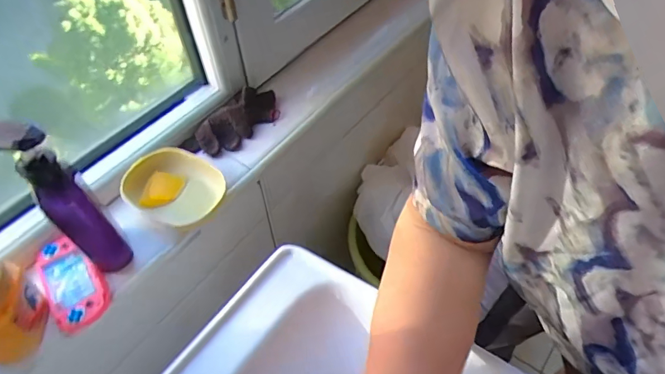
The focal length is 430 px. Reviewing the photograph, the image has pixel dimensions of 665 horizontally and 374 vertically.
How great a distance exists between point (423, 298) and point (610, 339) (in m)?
0.128

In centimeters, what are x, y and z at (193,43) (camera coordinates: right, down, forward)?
(-23.2, -23.8, 72.4)

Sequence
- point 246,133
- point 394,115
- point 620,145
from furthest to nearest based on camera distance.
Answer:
point 394,115 → point 246,133 → point 620,145

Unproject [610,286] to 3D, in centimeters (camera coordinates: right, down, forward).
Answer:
(17.0, 6.1, 26.6)

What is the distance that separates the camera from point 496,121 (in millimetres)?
235

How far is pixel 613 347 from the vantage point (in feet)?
0.985

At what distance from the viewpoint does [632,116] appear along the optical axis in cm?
19.9

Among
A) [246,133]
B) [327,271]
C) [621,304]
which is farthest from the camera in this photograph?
[246,133]

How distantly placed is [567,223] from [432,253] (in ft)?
0.311

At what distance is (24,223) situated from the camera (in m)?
0.570

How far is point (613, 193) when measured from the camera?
226 millimetres

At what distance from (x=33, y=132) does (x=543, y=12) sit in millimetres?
441

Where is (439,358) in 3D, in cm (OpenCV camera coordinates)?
(7.4, 11.8, 30.1)

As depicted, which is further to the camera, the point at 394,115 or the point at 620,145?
the point at 394,115

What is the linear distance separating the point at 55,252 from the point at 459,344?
53.6cm

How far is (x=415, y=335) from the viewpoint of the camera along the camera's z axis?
0.987 ft

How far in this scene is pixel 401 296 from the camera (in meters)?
0.315

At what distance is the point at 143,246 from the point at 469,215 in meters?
0.448

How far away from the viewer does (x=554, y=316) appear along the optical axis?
32.6cm

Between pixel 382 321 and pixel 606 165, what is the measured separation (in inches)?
7.01

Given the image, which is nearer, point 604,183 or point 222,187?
point 604,183

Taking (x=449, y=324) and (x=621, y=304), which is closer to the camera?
(x=621, y=304)

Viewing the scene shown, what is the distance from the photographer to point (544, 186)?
0.841 ft
